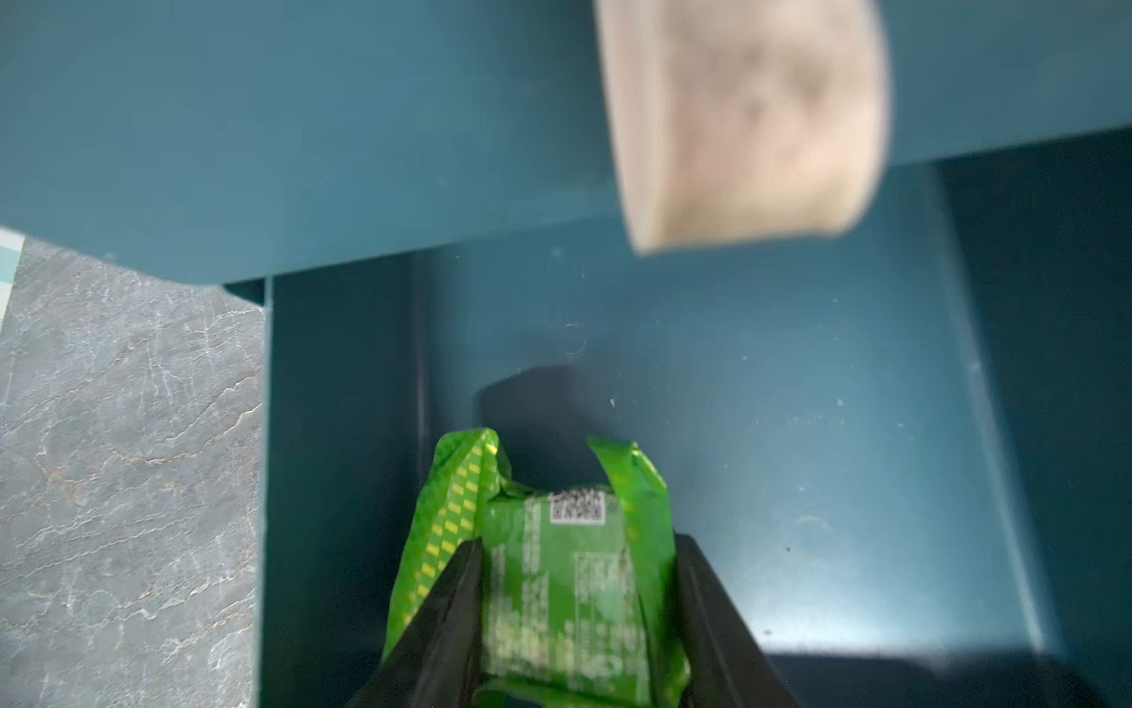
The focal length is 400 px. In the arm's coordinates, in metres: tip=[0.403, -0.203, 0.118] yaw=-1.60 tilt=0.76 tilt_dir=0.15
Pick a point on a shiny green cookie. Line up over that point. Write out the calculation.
Shiny green cookie: pixel (569, 588)
Where the gripper would land: (571, 566)
Gap right in the picture: about 0.002 m
Gap up in the picture: about 0.000 m
Picture right, in the arm's axes = (cos(yaw), sin(yaw)) = (cos(-1.60), sin(-1.60)) = (-0.029, -1.000)
Picture up, in the arm's axes = (-sin(yaw), cos(yaw)) = (1.000, -0.029)
Move = gap right * picture right + gap up * picture up = 0.002 * (-0.029, -1.000) + 0.000 * (1.000, -0.029) = (0.000, -0.002) m
New position = tip + move = (0.403, -0.203) + (0.000, -0.002) = (0.403, -0.205) m
Distance to move = sqrt(0.000^2 + (-0.002)^2) = 0.002 m
Lined up before moving (within 0.02 m)? 0.002 < 0.02, so yes
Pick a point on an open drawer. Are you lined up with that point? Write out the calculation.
Open drawer: pixel (765, 429)
Where the gripper would land: (571, 566)
Gap right in the picture: about 0.056 m
Gap up in the picture: about 0.032 m
Picture right, in the arm's axes = (cos(yaw), sin(yaw)) = (cos(-1.60), sin(-1.60)) = (-0.029, -1.000)
Picture up, in the arm's axes = (-sin(yaw), cos(yaw)) = (1.000, -0.029)
Move = gap right * picture right + gap up * picture up = 0.056 * (-0.029, -1.000) + 0.032 * (1.000, -0.029) = (0.030, -0.057) m
New position = tip + move = (0.403, -0.203) + (0.030, -0.057) = (0.433, -0.260) m
Distance to move = sqrt(0.030^2 + (-0.057)^2) = 0.064 m
Lined up (within 0.02 m)? 0.064 >= 0.02, so no
